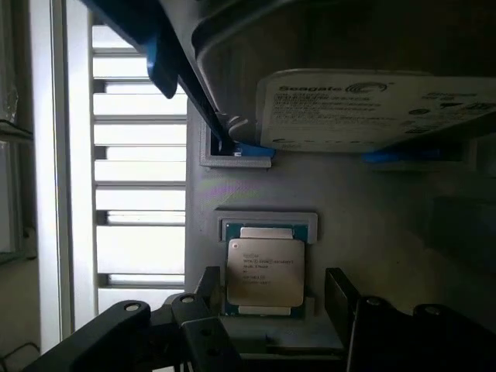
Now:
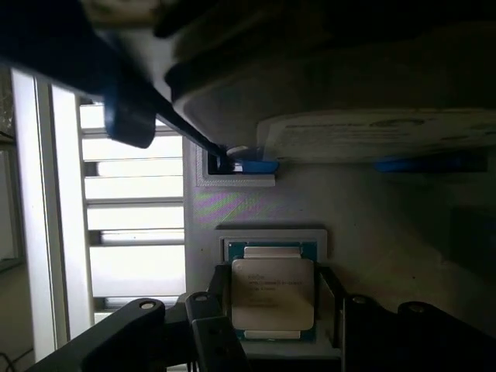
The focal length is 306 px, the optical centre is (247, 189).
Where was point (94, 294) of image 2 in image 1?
[98, 272]
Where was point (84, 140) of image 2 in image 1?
[95, 126]
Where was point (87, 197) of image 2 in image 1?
[96, 179]
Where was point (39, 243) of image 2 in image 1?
[49, 221]
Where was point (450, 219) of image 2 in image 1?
[431, 208]
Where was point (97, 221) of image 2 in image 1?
[104, 201]
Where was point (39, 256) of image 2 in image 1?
[49, 233]
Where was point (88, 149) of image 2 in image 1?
[99, 134]
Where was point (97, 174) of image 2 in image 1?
[106, 158]
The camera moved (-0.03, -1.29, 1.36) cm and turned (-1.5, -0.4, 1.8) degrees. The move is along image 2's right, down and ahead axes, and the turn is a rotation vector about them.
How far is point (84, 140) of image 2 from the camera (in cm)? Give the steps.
Same point in image 1: (95, 126)
Lens distortion: small
Corrected for the turn = (95, 126) rotated by (1.5, 0.4, -1.8) degrees = (95, 123)
Shift in y = 123 - 140 = -17 px
Pixels from centre = 123 - 189 = -66 px
Depth = (focal length * move down - pixels from centre * move ahead) / shift = (306 * (-1.29) - (-66) * 1.36) / (-17) = (-394.74 - (-89.76)) / (-17) = -304.98 / (-17) = 17.9 cm
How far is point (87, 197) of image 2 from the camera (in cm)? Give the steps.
Same point in image 1: (96, 179)
Lens distortion: small
Corrected for the turn = (96, 179) rotated by (1.5, 0.4, -1.8) degrees = (98, 176)
Shift in y = 176 - 197 = -21 px
Pixels from centre = 176 - 189 = -13 px
Depth = (focal length * move down - pixels from centre * move ahead) / shift = (306 * (-1.29) - (-13) * 1.36) / (-21) = (-394.74 - (-17.68)) / (-21) = -377.06 / (-21) = 18.0 cm
